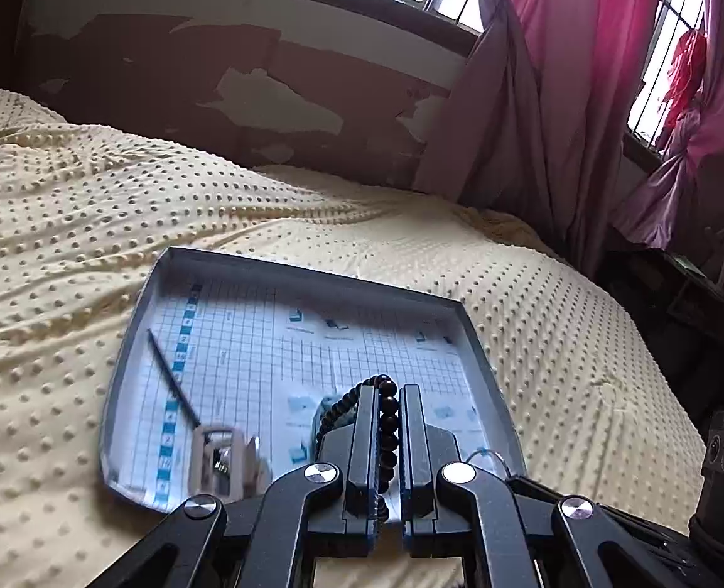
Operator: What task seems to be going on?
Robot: The gripper is handling a black beaded bracelet over a shallow tray.
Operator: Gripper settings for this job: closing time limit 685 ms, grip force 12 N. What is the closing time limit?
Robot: 685 ms
Operator: Say which is nearer to the lens: the thin dark stick near <171, 378> or point <95, 388>.
Robot: point <95, 388>
Operator: Depth of the point near <221, 460> from the viewer (meters)? Leave out the unit.
Robot: 0.231
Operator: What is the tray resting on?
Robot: A cream dotted blanket
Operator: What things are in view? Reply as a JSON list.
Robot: ["shallow tray", "black bead bracelet", "thin dark stick", "pale plastic object", "dotted cream blanket", "curtains", "window", "wall with peeling paint", "gripper"]
